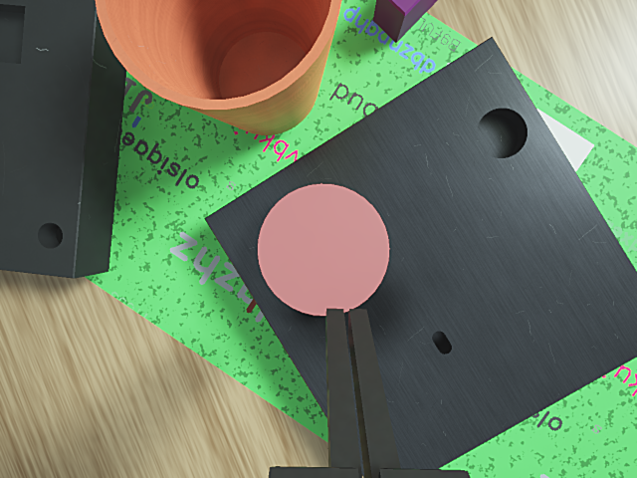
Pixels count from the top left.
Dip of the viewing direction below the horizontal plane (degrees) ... 87
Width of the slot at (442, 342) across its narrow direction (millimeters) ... 6
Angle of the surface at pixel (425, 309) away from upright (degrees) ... 90
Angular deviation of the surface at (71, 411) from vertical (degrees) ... 90
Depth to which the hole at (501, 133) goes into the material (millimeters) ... 9
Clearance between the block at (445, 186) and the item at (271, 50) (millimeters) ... 16
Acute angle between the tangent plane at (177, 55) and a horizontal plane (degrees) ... 82
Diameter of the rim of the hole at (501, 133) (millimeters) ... 22
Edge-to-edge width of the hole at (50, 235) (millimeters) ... 12
